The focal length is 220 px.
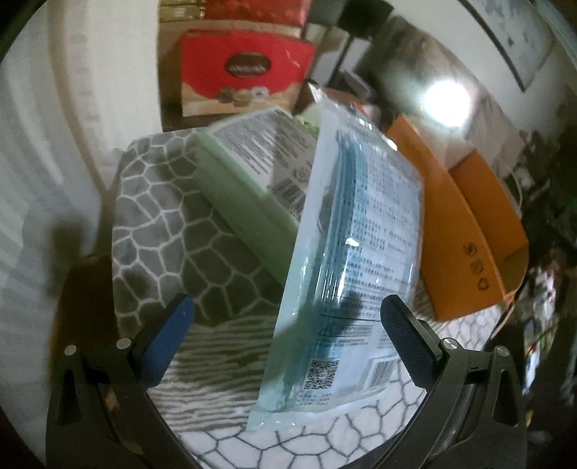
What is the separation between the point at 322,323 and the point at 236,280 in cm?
9.5

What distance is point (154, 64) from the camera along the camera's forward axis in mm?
258

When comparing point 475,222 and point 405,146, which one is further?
point 405,146

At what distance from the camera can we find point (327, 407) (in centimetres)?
10.2

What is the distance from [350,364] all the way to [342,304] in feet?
0.135

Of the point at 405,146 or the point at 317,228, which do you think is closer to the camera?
the point at 317,228

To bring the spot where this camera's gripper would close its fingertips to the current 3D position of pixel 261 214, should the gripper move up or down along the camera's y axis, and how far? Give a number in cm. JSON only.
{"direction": "up", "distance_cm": 4.7}

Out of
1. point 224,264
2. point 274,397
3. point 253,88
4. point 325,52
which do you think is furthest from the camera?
point 325,52

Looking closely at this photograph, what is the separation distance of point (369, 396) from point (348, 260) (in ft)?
0.367

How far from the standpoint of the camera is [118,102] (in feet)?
0.728

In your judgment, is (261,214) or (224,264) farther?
(224,264)

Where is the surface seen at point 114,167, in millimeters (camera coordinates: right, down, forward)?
(-227, -86, 221)

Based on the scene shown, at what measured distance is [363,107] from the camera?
0.731 meters

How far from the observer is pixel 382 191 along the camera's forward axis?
0.142m

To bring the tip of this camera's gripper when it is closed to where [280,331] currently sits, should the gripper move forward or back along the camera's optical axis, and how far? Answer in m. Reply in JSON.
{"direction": "back", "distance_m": 0.030}

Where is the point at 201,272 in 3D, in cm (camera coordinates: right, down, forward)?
(-7.1, 3.3, 17.5)

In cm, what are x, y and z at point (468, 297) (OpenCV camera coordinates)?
(19.0, 6.8, 16.8)

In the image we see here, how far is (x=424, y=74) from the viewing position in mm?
642

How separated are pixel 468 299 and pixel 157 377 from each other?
263mm

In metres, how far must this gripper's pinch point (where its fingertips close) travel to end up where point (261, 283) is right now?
0.059

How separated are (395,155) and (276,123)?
103 millimetres

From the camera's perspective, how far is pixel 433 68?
0.617 m

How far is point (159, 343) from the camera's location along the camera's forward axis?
0.068 metres

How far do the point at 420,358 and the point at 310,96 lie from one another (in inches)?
28.34

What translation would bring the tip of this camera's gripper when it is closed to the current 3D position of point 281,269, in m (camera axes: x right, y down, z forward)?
(-0.004, -0.007, 0.037)

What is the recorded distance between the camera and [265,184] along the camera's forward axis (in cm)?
13.8

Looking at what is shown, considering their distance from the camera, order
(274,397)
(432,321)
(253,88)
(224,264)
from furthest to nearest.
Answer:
1. (253,88)
2. (432,321)
3. (224,264)
4. (274,397)
